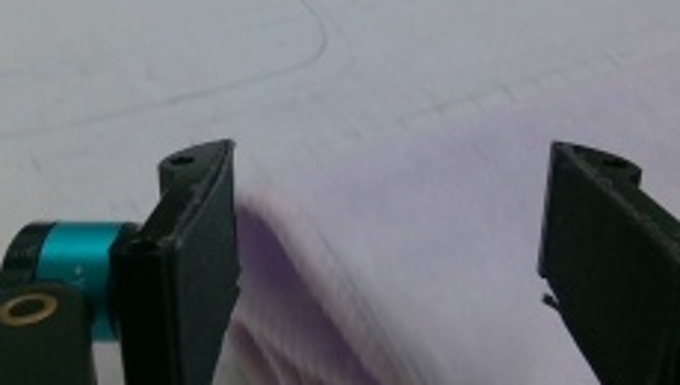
**Question:** Which of the two, point [152, 128] or point [607, 217], is further from the camera?
**Answer:** Point [152, 128]

**Question:** I'm trying to figure out how much farther back point [273, 28] is than point [184, 380]. Any idea? Measure in inches.
**Answer:** 6.4 inches

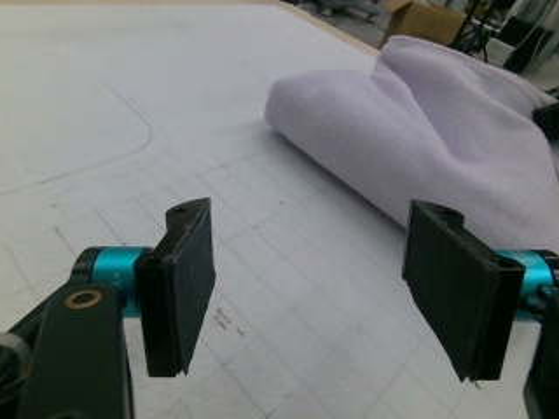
**Question:** Which of the two, point [201, 264] or point [329, 243], is further from the camera?
**Answer:** Point [329, 243]

